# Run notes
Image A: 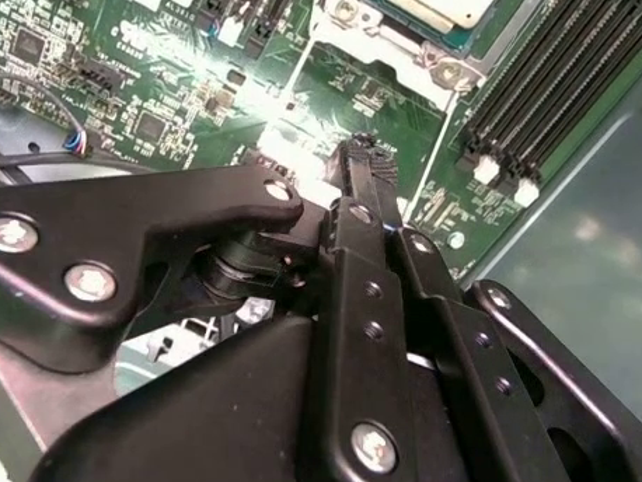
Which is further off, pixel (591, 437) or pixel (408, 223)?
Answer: pixel (408, 223)
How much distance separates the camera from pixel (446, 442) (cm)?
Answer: 8.3 cm
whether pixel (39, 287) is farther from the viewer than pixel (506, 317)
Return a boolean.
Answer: false
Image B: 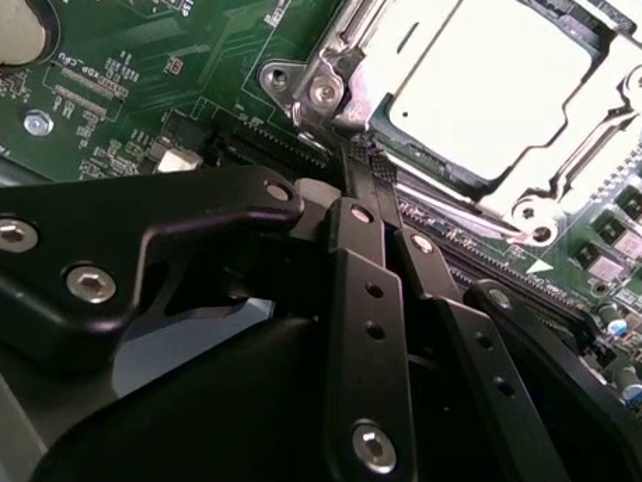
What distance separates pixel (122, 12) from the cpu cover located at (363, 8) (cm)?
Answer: 6.2 cm
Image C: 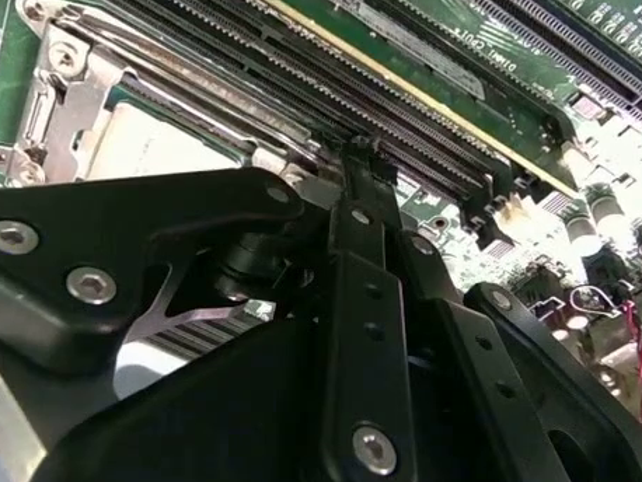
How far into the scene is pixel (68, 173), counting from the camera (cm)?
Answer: 16.4 cm
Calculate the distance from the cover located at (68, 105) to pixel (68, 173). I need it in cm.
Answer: 2.4 cm
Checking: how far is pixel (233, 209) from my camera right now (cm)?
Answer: 10.2 cm
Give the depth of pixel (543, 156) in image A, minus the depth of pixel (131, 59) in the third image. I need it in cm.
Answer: 9.2 cm
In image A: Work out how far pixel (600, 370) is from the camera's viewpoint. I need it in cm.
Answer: 17.5 cm
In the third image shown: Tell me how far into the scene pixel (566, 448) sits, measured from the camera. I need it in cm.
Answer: 9.6 cm
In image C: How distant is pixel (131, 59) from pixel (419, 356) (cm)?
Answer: 10.3 cm
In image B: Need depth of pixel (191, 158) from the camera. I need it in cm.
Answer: 14.3 cm
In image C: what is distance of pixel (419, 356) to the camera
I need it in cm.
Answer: 10.0 cm
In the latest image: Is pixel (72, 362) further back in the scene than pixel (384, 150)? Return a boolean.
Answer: false
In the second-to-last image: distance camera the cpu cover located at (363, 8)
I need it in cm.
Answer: 13.2 cm
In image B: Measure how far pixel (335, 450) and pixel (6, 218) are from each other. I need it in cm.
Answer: 5.3 cm
